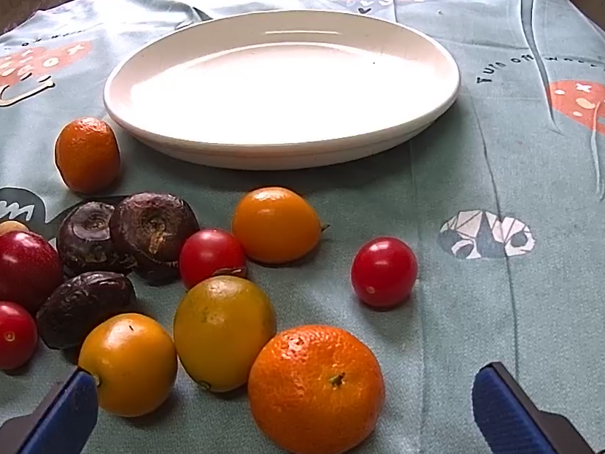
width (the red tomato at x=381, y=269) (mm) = 27
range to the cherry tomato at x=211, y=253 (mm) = 186
